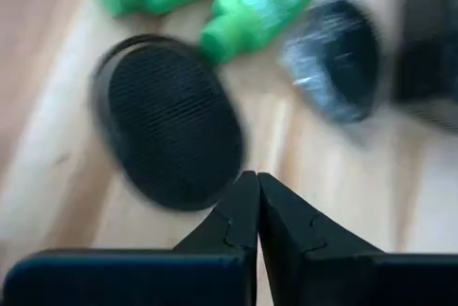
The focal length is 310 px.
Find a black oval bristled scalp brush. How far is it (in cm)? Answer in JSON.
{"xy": [167, 119], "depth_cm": 17.1}
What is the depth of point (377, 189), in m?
0.227
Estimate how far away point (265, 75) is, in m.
0.205
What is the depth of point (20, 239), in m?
0.138
